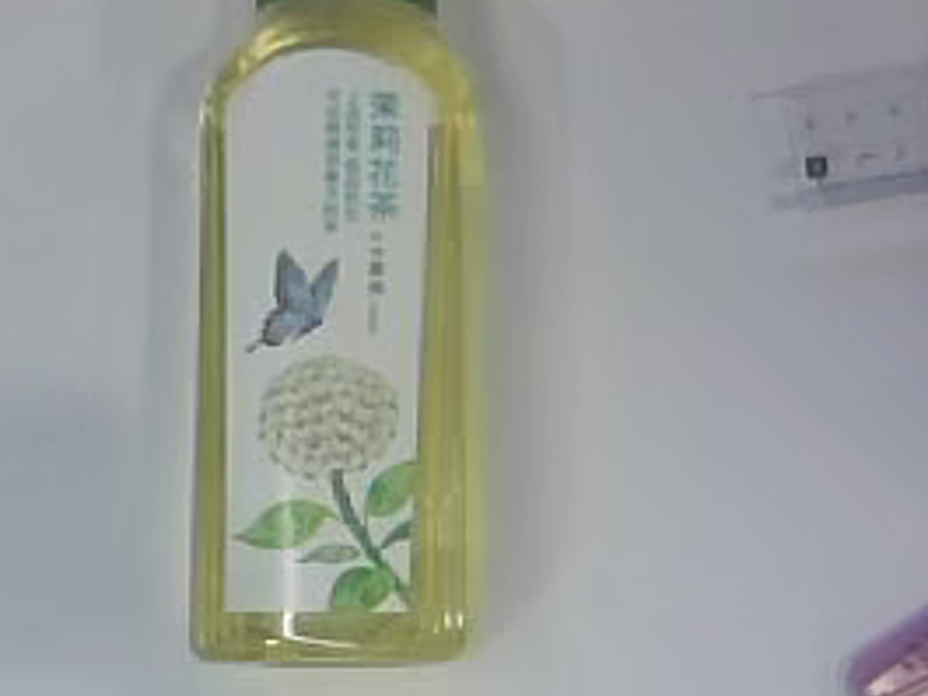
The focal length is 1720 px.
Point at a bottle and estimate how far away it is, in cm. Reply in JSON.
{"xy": [337, 250], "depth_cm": 35.5}
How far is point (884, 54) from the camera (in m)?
0.426
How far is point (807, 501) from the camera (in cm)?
40.9
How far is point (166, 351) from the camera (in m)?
0.414
